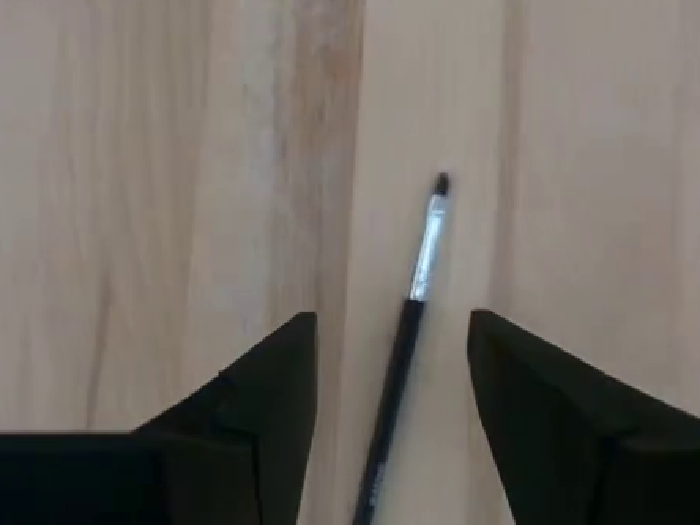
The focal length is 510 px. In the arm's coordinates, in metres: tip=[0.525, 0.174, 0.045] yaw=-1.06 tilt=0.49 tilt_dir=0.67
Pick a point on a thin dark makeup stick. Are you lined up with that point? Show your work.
Thin dark makeup stick: pixel (404, 346)
Going straight down, the gripper lands at: (388, 325)
Error right in the image ≈ 0.004 m
Error up in the image ≈ -0.005 m
Image right, in the arm's axes = (cos(yaw), sin(yaw)) = (cos(-1.06), sin(-1.06)) = (0.489, -0.872)
Image up, in the arm's axes = (-sin(yaw), cos(yaw)) = (0.872, 0.489)
Move = error right × image right + error up × image up = 0.004 × (0.489, -0.872) + (-0.005) × (0.872, 0.489) = (-0.002, -0.006) m
Goal = tip + move = (0.525, 0.174) + (-0.002, -0.006) = (0.523, 0.168) m
Distance to move = √((-0.002)² + (-0.006)²) = 0.006 m
Lined up (within 0.02 m)? 0.006 < 0.02, so yes
